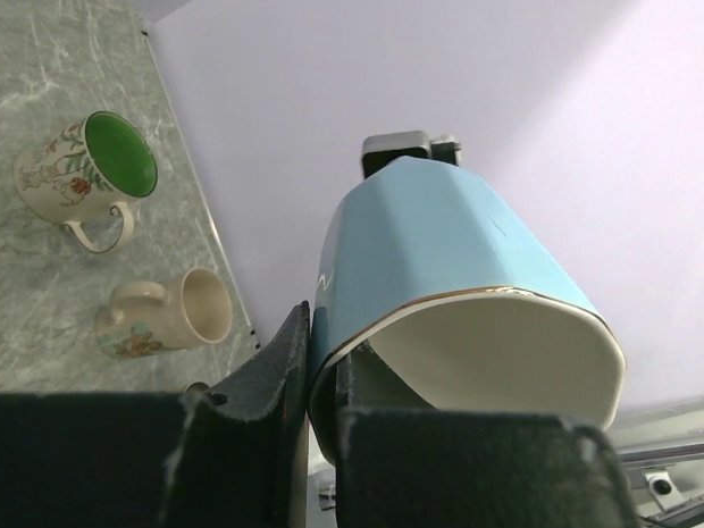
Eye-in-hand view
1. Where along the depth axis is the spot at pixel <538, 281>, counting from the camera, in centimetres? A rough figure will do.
Somewhere near 11 cm.
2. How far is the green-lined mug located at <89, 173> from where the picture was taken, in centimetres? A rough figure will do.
Its depth is about 46 cm.
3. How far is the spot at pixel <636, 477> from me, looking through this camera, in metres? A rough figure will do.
0.73 m or so.
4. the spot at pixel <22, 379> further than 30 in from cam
No
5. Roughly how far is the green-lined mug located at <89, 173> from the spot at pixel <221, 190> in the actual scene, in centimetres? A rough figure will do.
They're about 43 cm apart.
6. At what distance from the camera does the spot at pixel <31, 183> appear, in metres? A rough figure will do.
That's 0.48 m.
